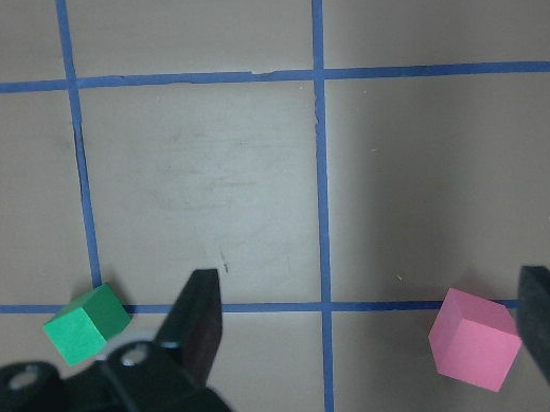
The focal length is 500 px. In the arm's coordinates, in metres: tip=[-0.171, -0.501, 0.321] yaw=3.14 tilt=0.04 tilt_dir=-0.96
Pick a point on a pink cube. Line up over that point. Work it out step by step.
Pink cube: pixel (476, 342)
Where the gripper would land: (359, 138)
Error right in the picture ≈ 0.102 m
Error up in the picture ≈ -0.179 m
Picture right, in the arm's axes = (cos(yaw), sin(yaw)) = (cos(3.14), sin(3.14)) = (-1.000, 0.002)
Picture up, in the arm's axes = (-sin(yaw), cos(yaw)) = (-0.002, -1.000)
Move = error right × picture right + error up × picture up = 0.102 × (-1.000, 0.002) + (-0.179) × (-0.002, -1.000) = (-0.102, 0.179) m
New position = tip + move = (-0.171, -0.501) + (-0.102, 0.179) = (-0.273, -0.322) m
Distance to move = √((-0.102)² + 0.179²) = 0.206 m
Lined up before moving (within 0.02 m)? 0.206 ≥ 0.02, so no
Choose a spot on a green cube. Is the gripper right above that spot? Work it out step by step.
Green cube: pixel (81, 329)
Where the gripper would land: (359, 138)
Error right in the picture ≈ -0.267 m
Error up in the picture ≈ -0.173 m
Picture right, in the arm's axes = (cos(yaw), sin(yaw)) = (cos(3.14), sin(3.14)) = (-1.000, 0.002)
Picture up, in the arm's axes = (-sin(yaw), cos(yaw)) = (-0.002, -1.000)
Move = error right × picture right + error up × picture up = -0.267 × (-1.000, 0.002) + (-0.173) × (-0.002, -1.000) = (0.267, 0.172) m
New position = tip + move = (-0.171, -0.501) + (0.267, 0.172) = (0.096, -0.329) m
Distance to move = √(0.267² + 0.172²) = 0.318 m
Lined up (within 0.02 m)? 0.318 ≥ 0.02, so no
